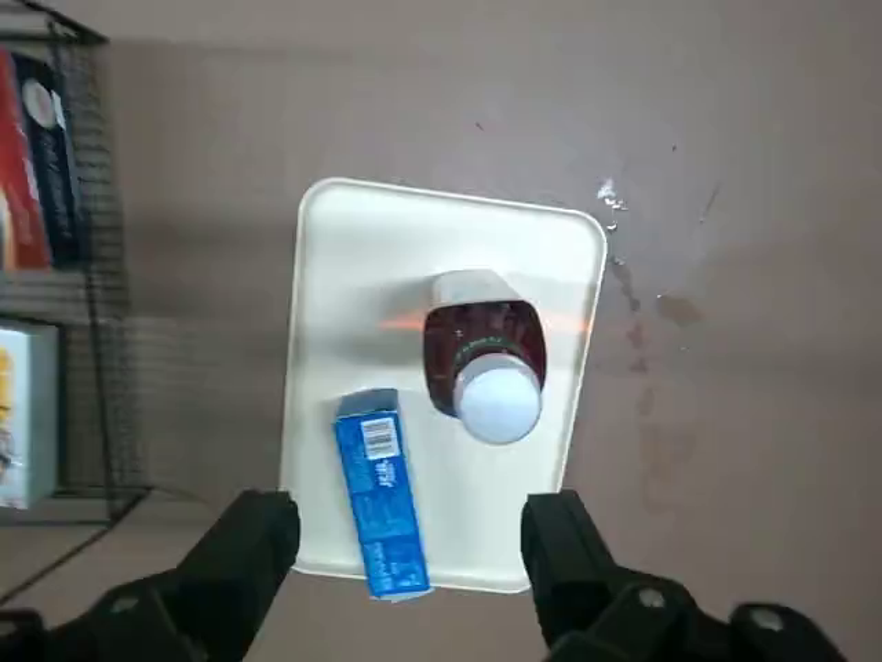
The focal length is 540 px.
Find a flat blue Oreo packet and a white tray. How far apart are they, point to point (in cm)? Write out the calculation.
Flat blue Oreo packet: pixel (382, 490), depth ≈ 44.9 cm
White tray: pixel (557, 242), depth ≈ 46.6 cm
Gap across the image ≈ 26.0 cm
Depth gap = 46.6 - 44.9 = 1.7 cm
Straight-line distance = sqrt(gap across the image^2 + depth gap^2) = sqrt(26.0^2 + 1.7^2) = 26.1 cm
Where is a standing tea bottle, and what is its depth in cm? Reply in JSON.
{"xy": [484, 360], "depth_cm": 24.8}
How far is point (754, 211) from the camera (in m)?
0.466
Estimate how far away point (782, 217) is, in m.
0.467
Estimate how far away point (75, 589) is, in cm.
53.3
